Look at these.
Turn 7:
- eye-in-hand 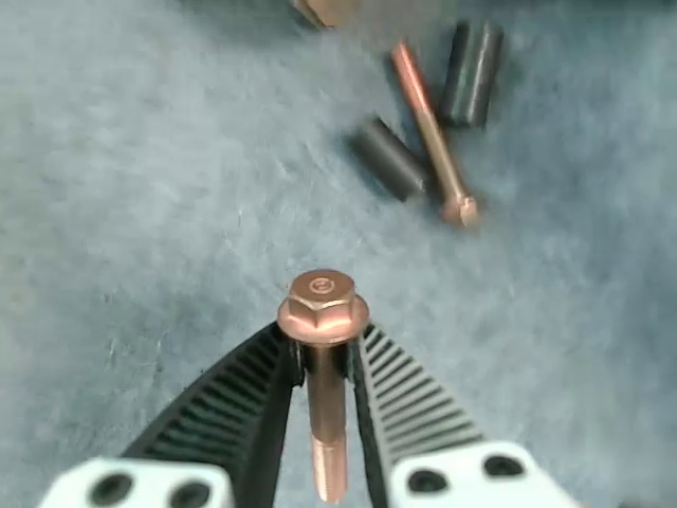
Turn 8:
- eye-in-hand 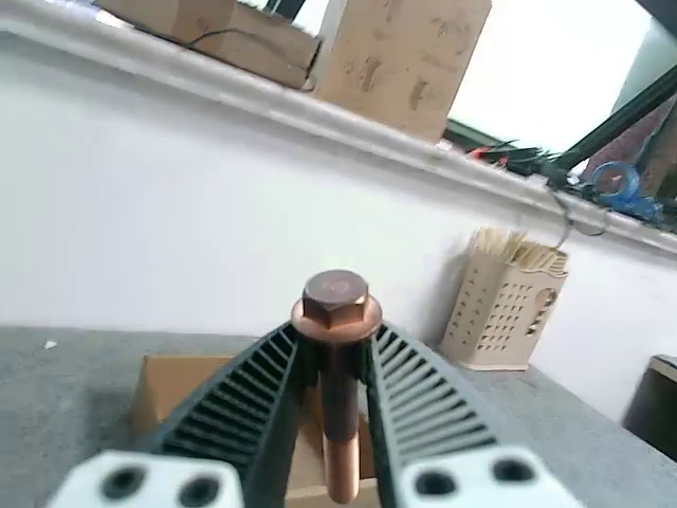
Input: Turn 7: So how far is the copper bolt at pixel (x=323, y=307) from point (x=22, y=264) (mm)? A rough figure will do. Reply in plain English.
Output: The straight-line distance between the copper bolt at pixel (x=323, y=307) and point (x=22, y=264) is 213 millimeters.
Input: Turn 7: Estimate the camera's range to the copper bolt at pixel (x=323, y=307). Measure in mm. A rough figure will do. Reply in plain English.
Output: Along the camera's viewing axis, the copper bolt at pixel (x=323, y=307) is 113 millimeters out.
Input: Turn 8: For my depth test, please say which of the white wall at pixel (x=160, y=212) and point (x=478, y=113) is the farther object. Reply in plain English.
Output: Of the white wall at pixel (x=160, y=212) and point (x=478, y=113), the more distant from the viewpoint is point (x=478, y=113).
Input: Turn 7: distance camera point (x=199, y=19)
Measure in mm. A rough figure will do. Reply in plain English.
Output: Along the camera's viewing axis, point (x=199, y=19) is 207 millimeters out.
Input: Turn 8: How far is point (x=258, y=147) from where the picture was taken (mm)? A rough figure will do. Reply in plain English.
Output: Point (x=258, y=147) lies at roughly 483 millimeters from the camera.
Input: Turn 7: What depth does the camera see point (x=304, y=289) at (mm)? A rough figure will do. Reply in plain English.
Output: Point (x=304, y=289) lies at roughly 119 millimeters from the camera.
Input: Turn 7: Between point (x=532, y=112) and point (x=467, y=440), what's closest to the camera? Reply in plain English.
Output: Comparing point (x=532, y=112) and point (x=467, y=440), the smaller distance from the camera belongs to point (x=467, y=440).
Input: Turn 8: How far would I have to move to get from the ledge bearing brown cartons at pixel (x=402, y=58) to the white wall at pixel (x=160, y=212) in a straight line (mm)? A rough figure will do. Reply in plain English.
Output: Measured in 3D, the distance from the ledge bearing brown cartons at pixel (x=402, y=58) to the white wall at pixel (x=160, y=212) is 280 millimeters.
